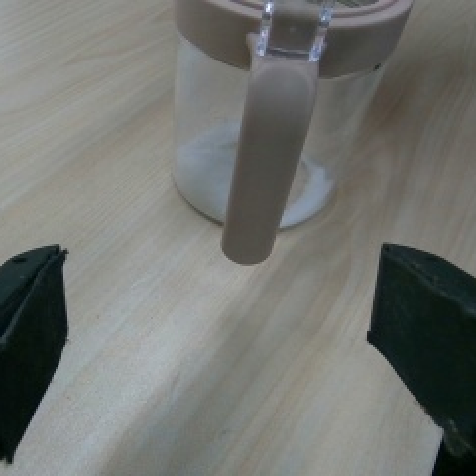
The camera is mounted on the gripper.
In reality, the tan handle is 1.7 cm wide.
